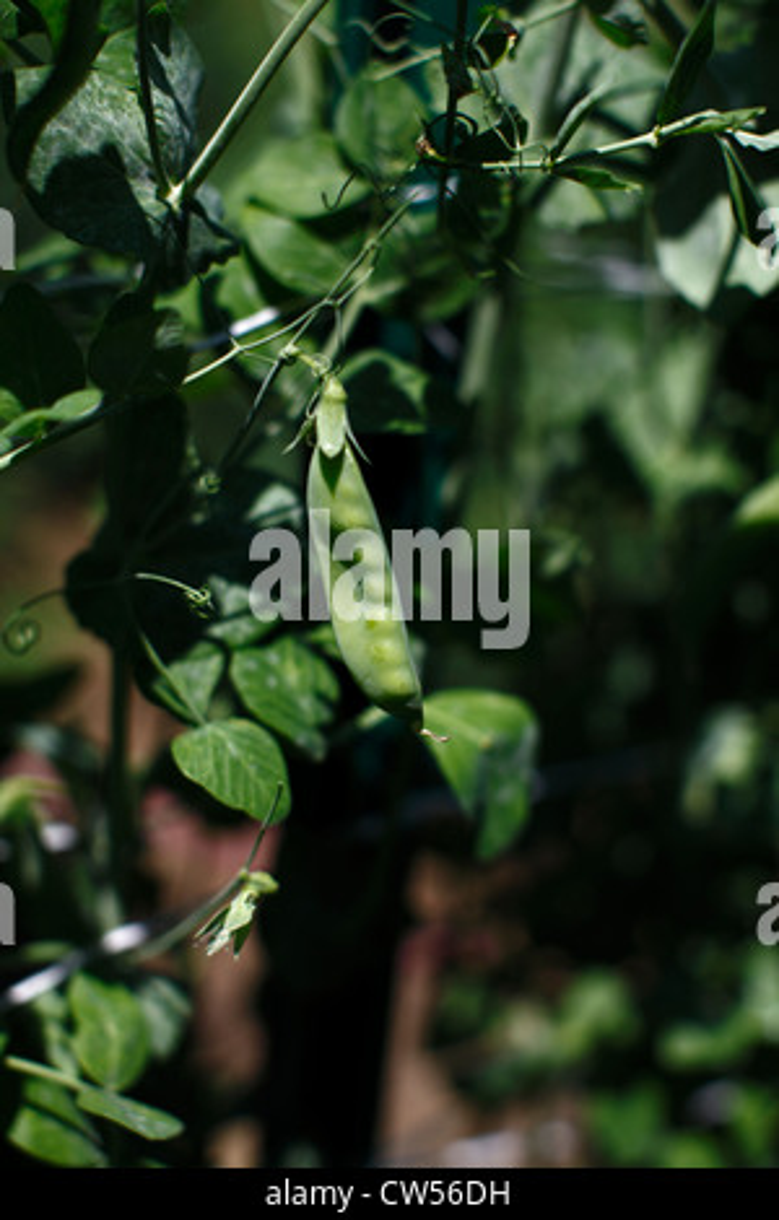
In camera coordinates, the pea leaf at column 120, row 162 has a depth of three hundred sixty-nine millimetres.
Going straight from the surface at column 45, row 427 to the hanging pea pod at column 362, row 585 covers seventy-seven millimetres.
The hanging pea pod at column 362, row 585 lies at roughly three hundred sixty millimetres from the camera.
With the surface at column 45, row 427 set to zero depth, the surface at column 455, row 567 sits at one hundred four millimetres.
Along the camera's viewing axis, the surface at column 725, row 258 is four hundred thirty-five millimetres out.
The distance between the lens and the surface at column 16, row 925 is four hundred seventy-six millimetres.
The distance separating the pea leaf at column 120, row 162 and the surface at column 725, row 258 is roughly one hundred sixty-two millimetres.
